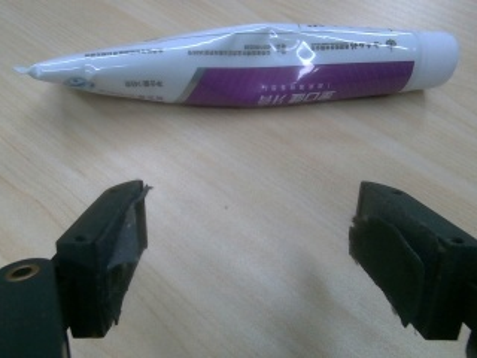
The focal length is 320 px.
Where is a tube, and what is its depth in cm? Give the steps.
Location: (257, 64)
Opposite edges: (30, 75), (456, 56)
Size in the image = sqrt((456 - 30)^2 + (75 - 56)^2) = 426 px
True size ≈ 18.4 cm
Distance from the camera = focal length * true size / size in the image = 320 * 18.4 / 426 = 13.8 cm
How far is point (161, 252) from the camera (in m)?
0.12
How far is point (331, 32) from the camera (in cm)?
14.4
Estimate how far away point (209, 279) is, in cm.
12.0
